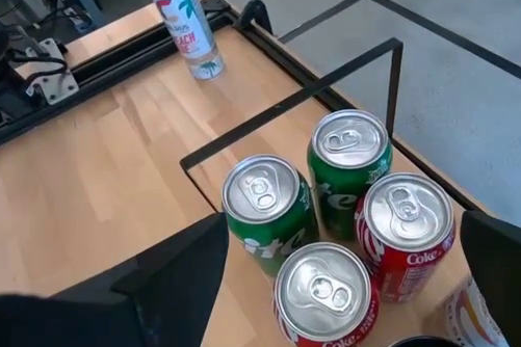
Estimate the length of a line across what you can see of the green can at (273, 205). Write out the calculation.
True size ≈ 6.0 cm
Edge pixels: (236, 236), (304, 180)
Size in pixels = √((304 − 236)² + (236 − 180)²) = 88 px
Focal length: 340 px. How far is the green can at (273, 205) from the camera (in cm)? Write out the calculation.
Distance from the camera = focal length × true size / size in pixels = 340 × 6.0 / 88 = 23.2 cm
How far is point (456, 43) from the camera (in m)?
1.745
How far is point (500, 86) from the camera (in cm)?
153.9
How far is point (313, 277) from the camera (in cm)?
19.3
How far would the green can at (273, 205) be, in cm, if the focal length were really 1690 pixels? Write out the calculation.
Distance from the camera = focal length × true size / size in pixels = 1690 × 6.0 / 88 = 115.2 cm
